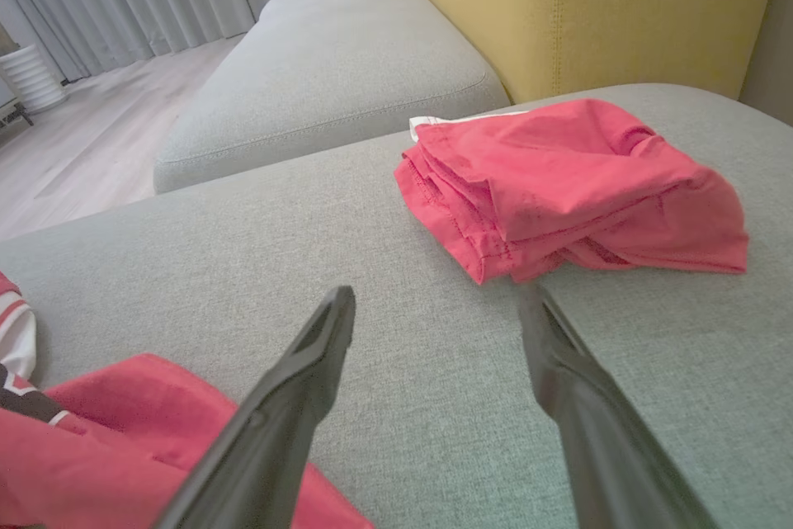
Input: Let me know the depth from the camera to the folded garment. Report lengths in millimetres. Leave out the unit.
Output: 194
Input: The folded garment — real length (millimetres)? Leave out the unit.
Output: 167
